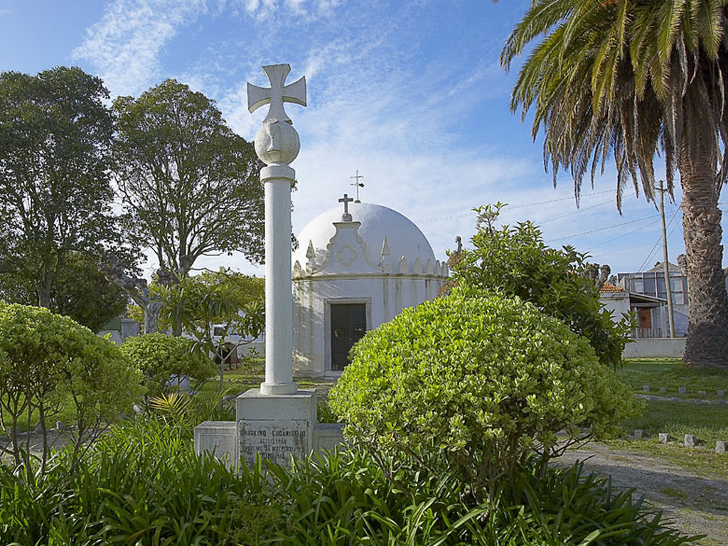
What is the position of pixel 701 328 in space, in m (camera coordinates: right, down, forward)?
(8.09, 1.32, 13.32)

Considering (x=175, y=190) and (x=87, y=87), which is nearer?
(x=87, y=87)

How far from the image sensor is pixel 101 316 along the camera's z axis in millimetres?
23781

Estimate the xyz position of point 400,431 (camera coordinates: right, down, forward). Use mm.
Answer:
(235, 1015, 3564)

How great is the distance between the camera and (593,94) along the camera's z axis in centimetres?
1107

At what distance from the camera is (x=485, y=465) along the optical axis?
12.1 feet

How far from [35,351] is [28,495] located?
3.56ft

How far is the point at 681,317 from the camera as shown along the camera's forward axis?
124 feet

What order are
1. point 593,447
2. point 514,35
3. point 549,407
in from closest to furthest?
1. point 549,407
2. point 593,447
3. point 514,35

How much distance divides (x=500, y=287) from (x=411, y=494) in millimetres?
2459

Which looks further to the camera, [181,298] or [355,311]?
[355,311]

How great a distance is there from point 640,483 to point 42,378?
6.04 metres

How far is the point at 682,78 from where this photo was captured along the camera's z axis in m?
10.8

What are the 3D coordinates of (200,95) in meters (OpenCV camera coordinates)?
(-6.34, -6.89, 21.59)

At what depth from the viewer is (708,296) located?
1311cm

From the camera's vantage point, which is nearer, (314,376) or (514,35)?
(514,35)

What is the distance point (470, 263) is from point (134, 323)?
35.3m

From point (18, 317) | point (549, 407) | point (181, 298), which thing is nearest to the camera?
point (549, 407)

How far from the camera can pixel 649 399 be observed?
446 inches

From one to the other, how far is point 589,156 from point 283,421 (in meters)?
11.3

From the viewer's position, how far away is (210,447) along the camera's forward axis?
5.57 meters

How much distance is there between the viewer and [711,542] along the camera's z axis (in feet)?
14.5

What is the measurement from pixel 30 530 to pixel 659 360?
22.8m
